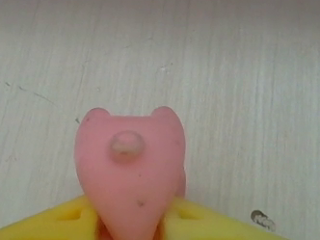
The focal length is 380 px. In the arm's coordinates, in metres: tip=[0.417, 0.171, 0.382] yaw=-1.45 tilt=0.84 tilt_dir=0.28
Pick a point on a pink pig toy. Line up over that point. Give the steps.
Pink pig toy: at (129, 165)
Where the gripper would land: (130, 213)
Gap right in the image ~ 0.003 m
Gap up in the image ~ 0.009 m
Image right, in the arm's axes = (cos(yaw), sin(yaw)) = (cos(-1.45), sin(-1.45)) = (0.121, -0.993)
Image up, in the arm's axes = (-sin(yaw), cos(yaw)) = (0.993, 0.121)
Move = gap right * image right + gap up * image up = 0.003 * (0.121, -0.993) + 0.009 * (0.993, 0.121) = (0.009, -0.002) m
New position = tip + move = (0.417, 0.171) + (0.009, -0.002) = (0.426, 0.169) m
Length of the move = sqrt(0.009**2 + (-0.002)**2) = 0.009 m
Lined up already (within 0.02 m)? 0.009 < 0.02, so yes
